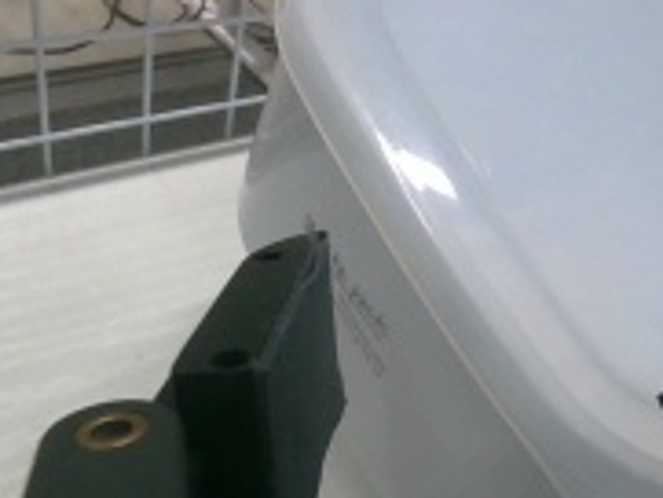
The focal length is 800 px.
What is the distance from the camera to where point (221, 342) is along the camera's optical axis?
8.5cm

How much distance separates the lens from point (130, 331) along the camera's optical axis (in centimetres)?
17.8

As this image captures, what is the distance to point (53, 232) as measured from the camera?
0.648ft

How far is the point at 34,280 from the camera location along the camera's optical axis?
0.185m

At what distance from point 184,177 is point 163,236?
25 mm

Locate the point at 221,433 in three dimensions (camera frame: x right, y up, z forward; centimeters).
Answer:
(-1.1, -1.8, 7.9)

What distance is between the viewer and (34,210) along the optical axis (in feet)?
0.663

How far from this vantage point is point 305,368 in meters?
0.095

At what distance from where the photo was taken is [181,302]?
18.7 cm

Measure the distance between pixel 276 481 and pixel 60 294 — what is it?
11.7 centimetres

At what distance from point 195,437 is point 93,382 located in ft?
0.309

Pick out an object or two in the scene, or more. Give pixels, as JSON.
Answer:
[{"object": "container", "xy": [554, 155]}]

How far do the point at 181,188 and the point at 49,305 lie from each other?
0.170ft

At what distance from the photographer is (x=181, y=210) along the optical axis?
212 millimetres

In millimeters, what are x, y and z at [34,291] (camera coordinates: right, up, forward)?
(-63, -10, 183)
